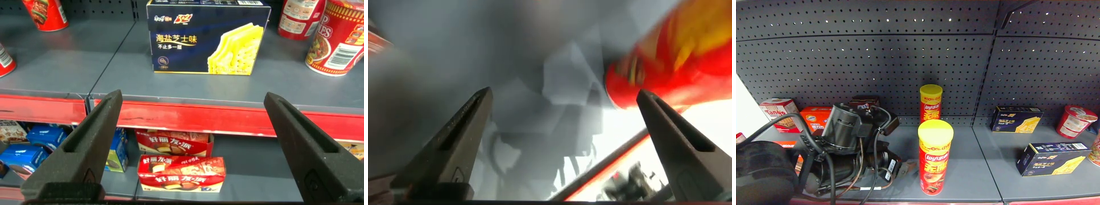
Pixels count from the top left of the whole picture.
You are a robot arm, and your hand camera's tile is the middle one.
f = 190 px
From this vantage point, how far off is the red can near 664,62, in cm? 10.7 centimeters
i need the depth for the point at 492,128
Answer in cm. 19.8 centimeters
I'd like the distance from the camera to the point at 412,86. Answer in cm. 20.4 centimeters
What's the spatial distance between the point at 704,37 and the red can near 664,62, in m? 0.029 meters
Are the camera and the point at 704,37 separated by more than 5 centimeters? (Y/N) Y
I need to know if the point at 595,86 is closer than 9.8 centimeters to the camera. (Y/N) N
